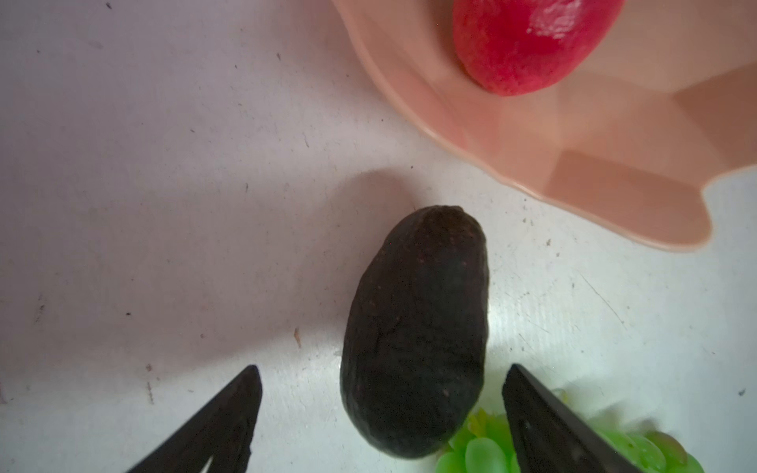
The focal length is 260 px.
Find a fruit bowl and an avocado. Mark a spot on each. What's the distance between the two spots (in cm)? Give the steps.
Fruit bowl: at (614, 196), depth ~ 9.6 cm
Avocado: at (412, 328), depth ~ 8.9 cm
Offset across the image ~ 8.5 cm
Depth offset = 9.6 - 8.9 = 0.7 cm
Distance = sqrt(offset across the image**2 + depth offset**2) = sqrt(8.5**2 + 0.7**2) = 8.5 cm
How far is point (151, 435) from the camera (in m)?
0.12
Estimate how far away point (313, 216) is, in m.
0.13
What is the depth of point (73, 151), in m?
0.11
